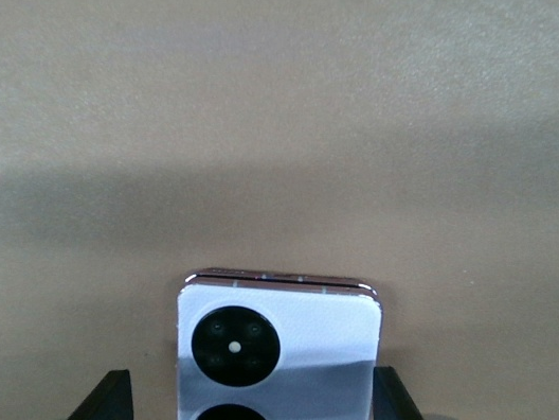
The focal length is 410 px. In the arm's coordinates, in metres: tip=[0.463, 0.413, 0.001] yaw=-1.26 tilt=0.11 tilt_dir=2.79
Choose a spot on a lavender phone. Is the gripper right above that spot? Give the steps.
Lavender phone: at (275, 382)
Where the gripper would land: (252, 375)
Gap right in the picture ~ 0.011 m
Gap up in the picture ~ 0.004 m
Picture right, in the arm's axes = (cos(yaw), sin(yaw)) = (cos(-1.26), sin(-1.26)) = (0.306, -0.952)
Picture up, in the arm's axes = (-sin(yaw), cos(yaw)) = (0.952, 0.306)
Move = gap right * picture right + gap up * picture up = 0.011 * (0.306, -0.952) + 0.004 * (0.952, 0.306) = (0.007, -0.009) m
New position = tip + move = (0.463, 0.413) + (0.007, -0.009) = (0.470, 0.404) m
Distance to move = sqrt(0.007**2 + (-0.009)**2) = 0.011 m
Lined up (within 0.02 m)? 0.011 < 0.02, so yes
